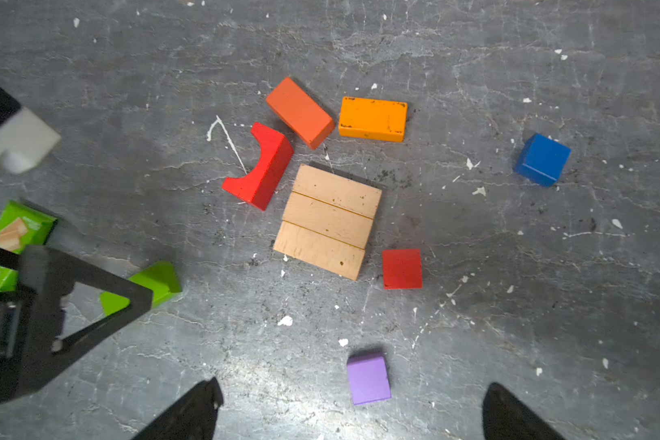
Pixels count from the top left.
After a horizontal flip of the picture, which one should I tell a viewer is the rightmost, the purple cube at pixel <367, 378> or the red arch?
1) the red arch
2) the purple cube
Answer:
1) the red arch
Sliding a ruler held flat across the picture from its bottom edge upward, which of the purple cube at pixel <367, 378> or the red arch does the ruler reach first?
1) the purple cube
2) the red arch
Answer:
1) the purple cube
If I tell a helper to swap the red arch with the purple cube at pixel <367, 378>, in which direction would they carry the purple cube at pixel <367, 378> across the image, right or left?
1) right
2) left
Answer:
2) left
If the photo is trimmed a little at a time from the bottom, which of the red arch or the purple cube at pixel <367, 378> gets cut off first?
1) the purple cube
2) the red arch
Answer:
1) the purple cube
